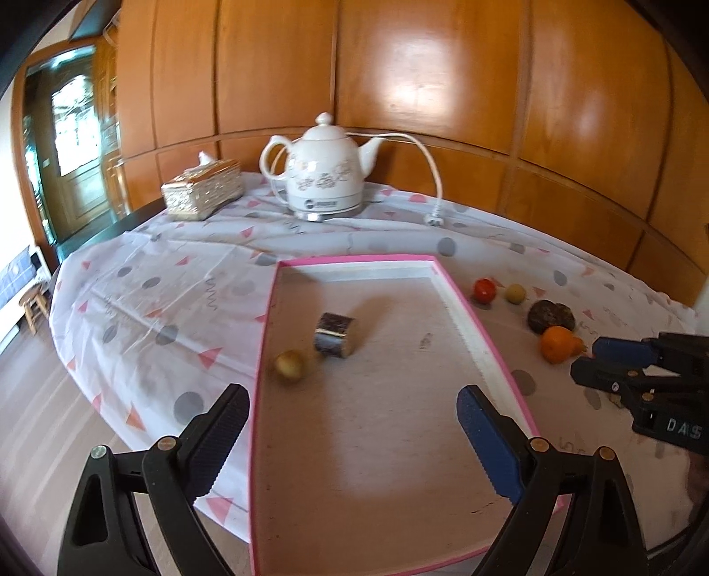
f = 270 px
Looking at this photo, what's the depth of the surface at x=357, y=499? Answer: 14.1cm
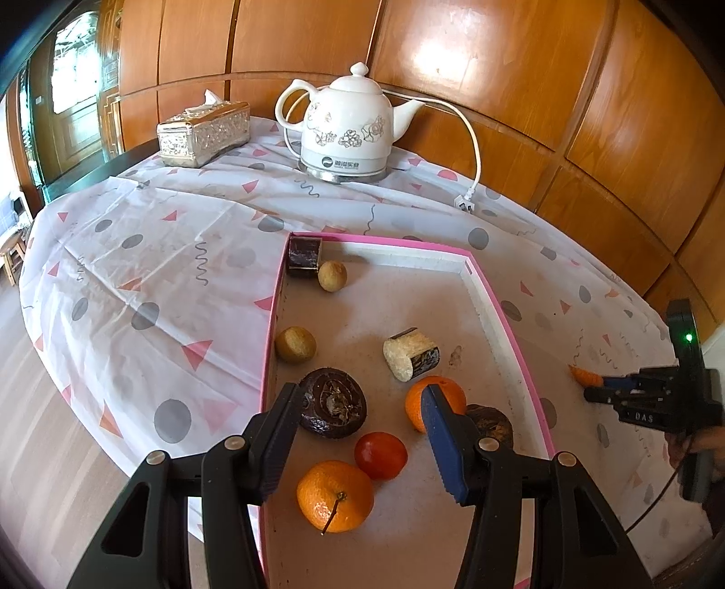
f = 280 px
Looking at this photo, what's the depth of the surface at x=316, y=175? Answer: 39.5cm
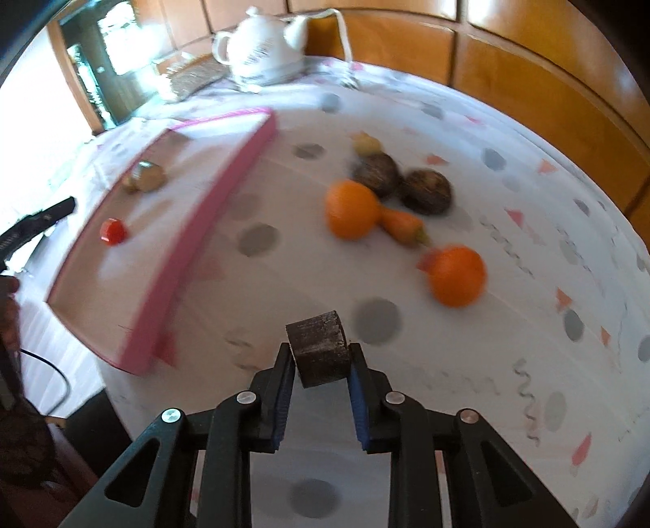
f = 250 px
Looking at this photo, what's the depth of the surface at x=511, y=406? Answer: 11.3cm
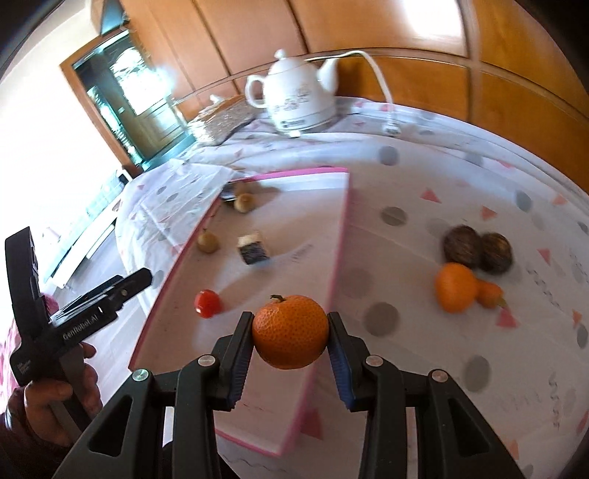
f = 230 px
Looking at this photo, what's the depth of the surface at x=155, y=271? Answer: 30.6cm
